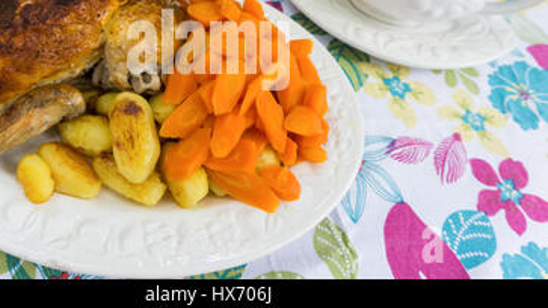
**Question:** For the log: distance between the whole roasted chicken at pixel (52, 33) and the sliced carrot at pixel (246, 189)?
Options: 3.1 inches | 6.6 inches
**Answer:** 6.6 inches

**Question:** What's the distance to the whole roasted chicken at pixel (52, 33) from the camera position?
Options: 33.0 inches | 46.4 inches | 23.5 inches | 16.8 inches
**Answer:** 16.8 inches

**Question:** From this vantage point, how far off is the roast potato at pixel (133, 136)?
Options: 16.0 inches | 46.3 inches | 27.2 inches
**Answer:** 16.0 inches

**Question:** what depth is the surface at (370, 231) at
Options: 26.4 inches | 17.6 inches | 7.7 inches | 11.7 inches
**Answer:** 17.6 inches

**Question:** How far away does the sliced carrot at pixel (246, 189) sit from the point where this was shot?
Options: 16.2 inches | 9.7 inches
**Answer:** 16.2 inches

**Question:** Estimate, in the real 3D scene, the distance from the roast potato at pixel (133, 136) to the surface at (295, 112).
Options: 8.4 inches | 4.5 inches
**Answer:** 4.5 inches

